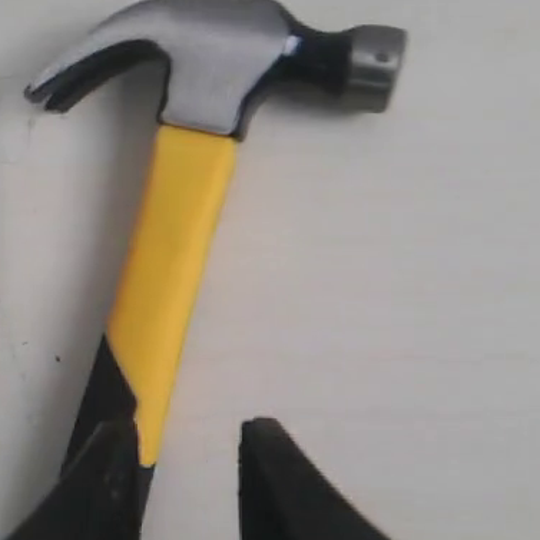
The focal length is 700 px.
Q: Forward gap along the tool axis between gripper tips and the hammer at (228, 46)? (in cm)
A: Around 11.2 cm forward.
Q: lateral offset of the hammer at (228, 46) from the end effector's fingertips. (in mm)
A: Probably 13 mm to the right.
